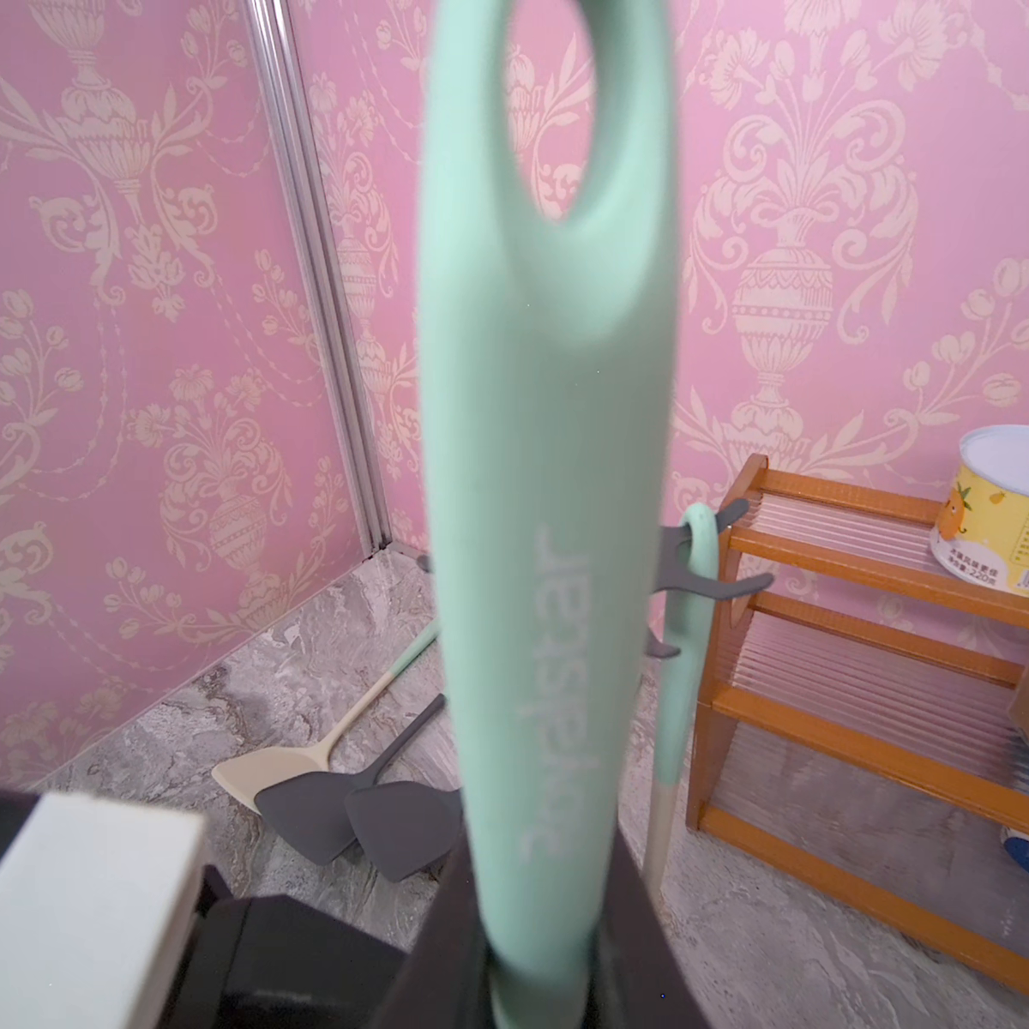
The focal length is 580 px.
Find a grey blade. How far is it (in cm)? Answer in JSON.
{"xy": [404, 816], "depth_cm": 51.6}
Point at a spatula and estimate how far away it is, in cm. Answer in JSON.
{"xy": [301, 805], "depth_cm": 51.7}
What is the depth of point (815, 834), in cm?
50.6
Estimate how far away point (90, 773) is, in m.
0.602
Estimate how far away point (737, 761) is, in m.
0.570
